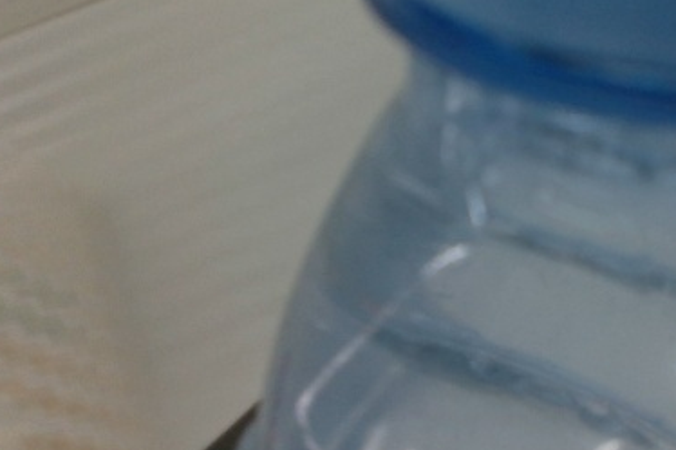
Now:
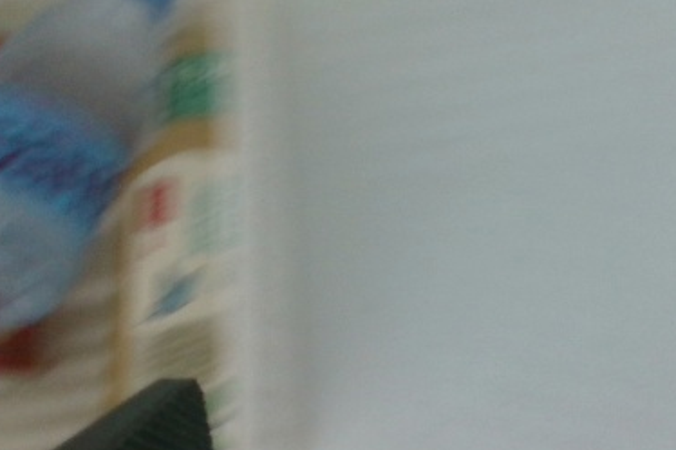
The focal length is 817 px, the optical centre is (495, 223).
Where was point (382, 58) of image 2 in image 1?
[234, 216]
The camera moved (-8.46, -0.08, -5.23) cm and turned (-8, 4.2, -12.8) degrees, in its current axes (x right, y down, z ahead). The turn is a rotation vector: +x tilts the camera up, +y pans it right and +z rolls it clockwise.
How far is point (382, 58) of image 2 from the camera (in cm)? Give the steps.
In image 1: (234, 216)
Lens distortion: small
Without the rotation = (234, 216) rotated by (8, -4.2, 12.8) degrees = (183, 33)
Disparity in x = 183 - 382 = -199 px
Pixels from centre = 183 - 495 = -312 px
Depth = (focal length * move right - pixels from centre * move ahead) / disparity = (817 * (-8.46) - (-312) * (-5.23)) / (-199) = (-6911.82 - 1631.76) / (-199) = -8543.58 / (-199) = 42.9 cm
